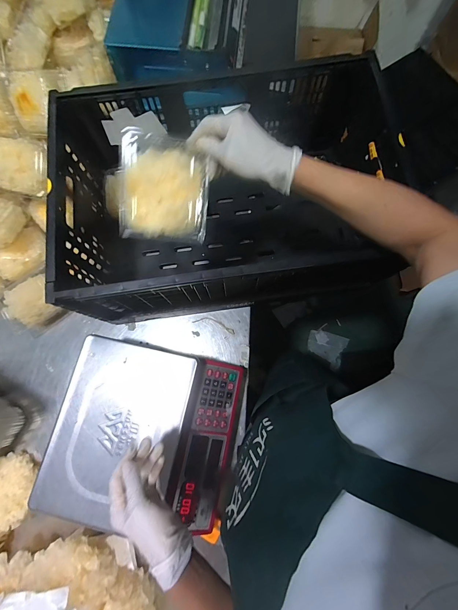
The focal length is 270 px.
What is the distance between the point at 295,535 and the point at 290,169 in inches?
14.48

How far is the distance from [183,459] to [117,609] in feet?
0.775

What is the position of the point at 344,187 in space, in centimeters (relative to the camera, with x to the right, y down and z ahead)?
(13.9, -14.1, 31.8)

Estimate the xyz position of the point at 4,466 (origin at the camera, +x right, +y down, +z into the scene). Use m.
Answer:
(-0.436, 0.315, 0.516)

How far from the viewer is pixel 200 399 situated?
0.500 m

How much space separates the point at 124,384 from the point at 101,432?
0.285 feet

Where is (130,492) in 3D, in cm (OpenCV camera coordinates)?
(-12.1, 23.1, 32.7)

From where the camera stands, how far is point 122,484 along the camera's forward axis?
338 millimetres

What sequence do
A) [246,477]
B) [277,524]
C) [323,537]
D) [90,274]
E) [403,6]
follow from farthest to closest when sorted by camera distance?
[403,6], [90,274], [246,477], [277,524], [323,537]

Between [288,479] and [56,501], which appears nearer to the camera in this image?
[288,479]

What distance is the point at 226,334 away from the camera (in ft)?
1.970

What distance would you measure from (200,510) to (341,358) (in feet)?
3.379

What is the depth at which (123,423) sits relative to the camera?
462 mm

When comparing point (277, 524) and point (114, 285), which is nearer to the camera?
point (277, 524)

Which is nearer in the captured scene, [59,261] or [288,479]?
[288,479]

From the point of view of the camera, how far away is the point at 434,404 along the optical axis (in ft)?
0.637

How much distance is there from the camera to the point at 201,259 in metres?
0.636

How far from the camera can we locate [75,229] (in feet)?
1.587

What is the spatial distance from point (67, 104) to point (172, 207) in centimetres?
34.0

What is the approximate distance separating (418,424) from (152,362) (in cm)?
40.2

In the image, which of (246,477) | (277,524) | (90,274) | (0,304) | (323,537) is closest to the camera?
(323,537)

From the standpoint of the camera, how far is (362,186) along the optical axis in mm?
312

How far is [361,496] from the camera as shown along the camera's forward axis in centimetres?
19.9
